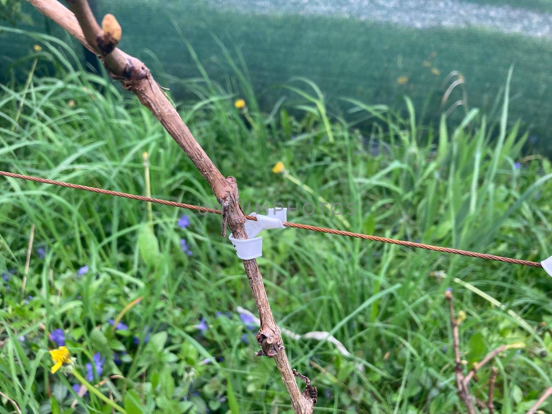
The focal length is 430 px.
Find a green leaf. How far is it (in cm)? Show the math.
Location: (148, 244)
Edge pixels: (144, 223), (152, 265)
Size in pixels = √((152 - 144)² + (265 - 223)²) = 43 px
True size ≈ 4.0 cm
Depth = focal length × true size / size in pixels = 430 × 4.0 / 43 = 40.0 cm
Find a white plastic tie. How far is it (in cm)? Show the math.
Location: (256, 228)
Edge pixels: (237, 254), (281, 208)
Size in pixels = √((281 - 237)² + (254 - 208)²) = 64 px
True size ≈ 3.0 cm
Depth = focal length × true size / size in pixels = 430 × 3.0 / 64 = 20.2 cm
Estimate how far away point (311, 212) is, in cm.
49.8
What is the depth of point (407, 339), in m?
0.373
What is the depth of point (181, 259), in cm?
43.2
